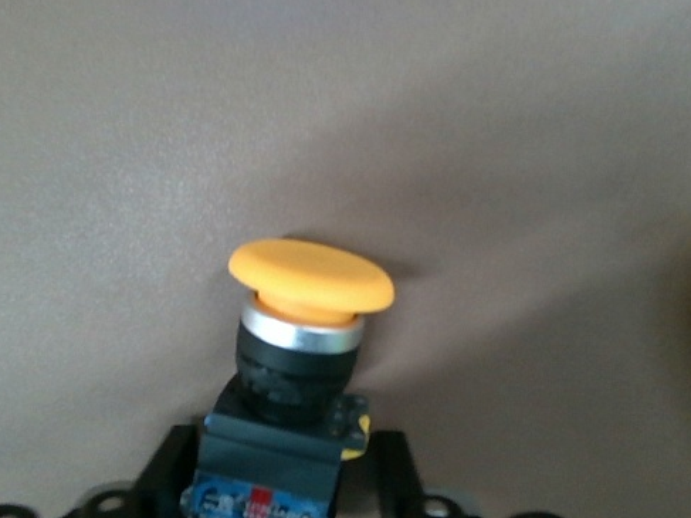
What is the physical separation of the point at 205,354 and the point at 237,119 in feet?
0.21

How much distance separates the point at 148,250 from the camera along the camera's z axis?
0.15m

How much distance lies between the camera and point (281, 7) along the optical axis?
0.455 ft

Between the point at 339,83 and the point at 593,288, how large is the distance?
0.08 m

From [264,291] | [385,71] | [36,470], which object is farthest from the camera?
[36,470]

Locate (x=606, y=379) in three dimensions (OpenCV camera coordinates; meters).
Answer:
(0.069, 0.032, 0.146)

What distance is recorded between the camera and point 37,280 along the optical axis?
0.15 m

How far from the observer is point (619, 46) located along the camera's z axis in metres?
0.14

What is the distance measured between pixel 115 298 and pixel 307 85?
79 millimetres

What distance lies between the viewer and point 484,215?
0.468 ft

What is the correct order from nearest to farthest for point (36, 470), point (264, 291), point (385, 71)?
point (264, 291)
point (385, 71)
point (36, 470)

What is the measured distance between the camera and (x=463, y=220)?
143 millimetres

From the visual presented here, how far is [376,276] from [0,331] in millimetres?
113

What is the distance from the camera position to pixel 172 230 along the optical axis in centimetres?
14.8

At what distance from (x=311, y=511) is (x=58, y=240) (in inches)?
3.92

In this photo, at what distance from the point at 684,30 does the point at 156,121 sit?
134 millimetres

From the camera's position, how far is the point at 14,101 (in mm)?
146

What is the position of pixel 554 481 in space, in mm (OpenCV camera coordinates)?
(57, 61, 151)

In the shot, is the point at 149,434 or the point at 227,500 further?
the point at 149,434

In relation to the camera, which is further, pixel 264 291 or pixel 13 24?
pixel 13 24

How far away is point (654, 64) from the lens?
13.5cm

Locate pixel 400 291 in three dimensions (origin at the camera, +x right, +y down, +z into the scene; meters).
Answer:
(0.015, 0.009, 0.147)
